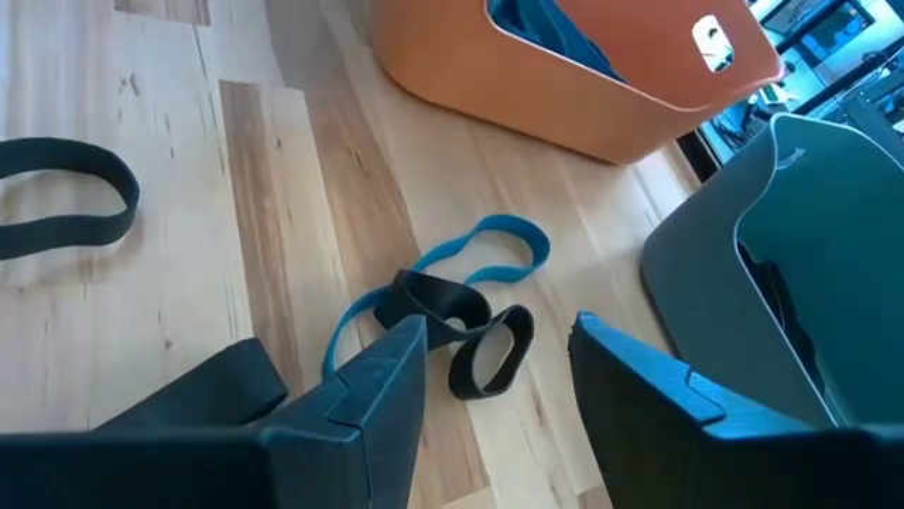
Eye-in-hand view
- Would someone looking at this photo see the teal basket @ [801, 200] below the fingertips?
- No.
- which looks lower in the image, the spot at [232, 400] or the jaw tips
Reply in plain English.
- The spot at [232, 400] is lower in the image.
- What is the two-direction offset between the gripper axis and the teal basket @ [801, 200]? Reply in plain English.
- The sideways and vertical offset from the gripper's axis to the teal basket @ [801, 200] is 0.258 m right and 0.030 m down.
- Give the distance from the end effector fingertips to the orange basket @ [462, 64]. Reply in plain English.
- The gap from the gripper tips to the orange basket @ [462, 64] is around 0.214 m.
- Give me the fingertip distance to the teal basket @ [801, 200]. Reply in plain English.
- The distance from the fingertips to the teal basket @ [801, 200] is 0.364 m.
